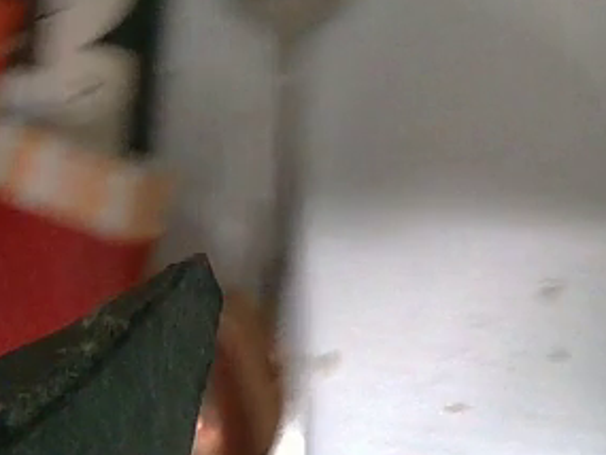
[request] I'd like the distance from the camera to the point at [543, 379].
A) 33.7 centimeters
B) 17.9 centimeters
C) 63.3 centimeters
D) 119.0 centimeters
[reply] B) 17.9 centimeters
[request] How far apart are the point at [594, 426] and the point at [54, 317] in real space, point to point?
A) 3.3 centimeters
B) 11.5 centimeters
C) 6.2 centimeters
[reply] B) 11.5 centimeters
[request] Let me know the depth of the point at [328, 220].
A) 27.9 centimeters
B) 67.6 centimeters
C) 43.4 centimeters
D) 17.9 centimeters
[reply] D) 17.9 centimeters
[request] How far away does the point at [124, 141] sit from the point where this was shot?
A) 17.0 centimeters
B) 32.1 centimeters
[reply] A) 17.0 centimeters
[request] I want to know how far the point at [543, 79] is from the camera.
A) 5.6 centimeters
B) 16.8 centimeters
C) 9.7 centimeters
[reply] B) 16.8 centimeters
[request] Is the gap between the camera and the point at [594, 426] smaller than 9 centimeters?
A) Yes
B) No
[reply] B) No
